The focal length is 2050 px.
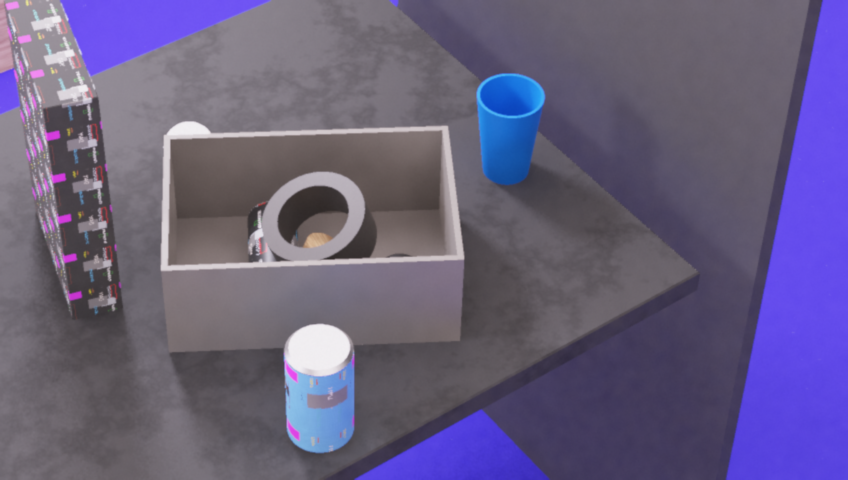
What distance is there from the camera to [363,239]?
2075 millimetres

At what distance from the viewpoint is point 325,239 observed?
2.12 m

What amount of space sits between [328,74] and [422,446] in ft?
2.35

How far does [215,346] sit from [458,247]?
0.27 metres

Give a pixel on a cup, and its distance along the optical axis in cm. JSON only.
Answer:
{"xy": [508, 125], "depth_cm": 222.1}

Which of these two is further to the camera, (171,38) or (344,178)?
(171,38)

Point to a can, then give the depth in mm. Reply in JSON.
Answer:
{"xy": [319, 388], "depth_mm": 1944}

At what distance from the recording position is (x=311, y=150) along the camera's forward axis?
2185mm

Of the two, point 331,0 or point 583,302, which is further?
point 331,0

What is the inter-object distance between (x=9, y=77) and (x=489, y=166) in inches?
56.90

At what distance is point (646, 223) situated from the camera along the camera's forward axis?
2.41 metres

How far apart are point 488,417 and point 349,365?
1.05 m

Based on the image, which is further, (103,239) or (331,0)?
(331,0)

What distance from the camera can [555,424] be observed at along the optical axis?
2.81 metres

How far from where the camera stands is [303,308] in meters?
2.08

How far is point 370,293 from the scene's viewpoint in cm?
206.7

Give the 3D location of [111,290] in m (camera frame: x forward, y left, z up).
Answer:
(2.124, 0.324, -0.052)

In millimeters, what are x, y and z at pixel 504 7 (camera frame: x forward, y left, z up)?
(2470, -97, 280)

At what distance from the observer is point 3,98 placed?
3.45m
